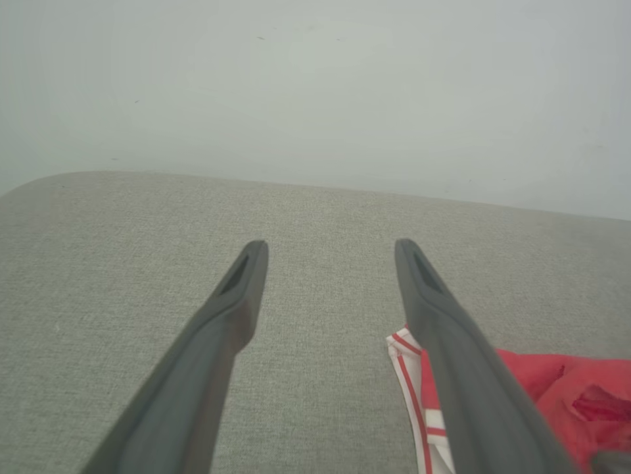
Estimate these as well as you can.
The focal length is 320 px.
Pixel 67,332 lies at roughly 24 cm from the camera.
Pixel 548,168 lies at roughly 59 cm from the camera.
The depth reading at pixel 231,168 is 62 cm.
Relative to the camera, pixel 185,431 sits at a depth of 6 cm.
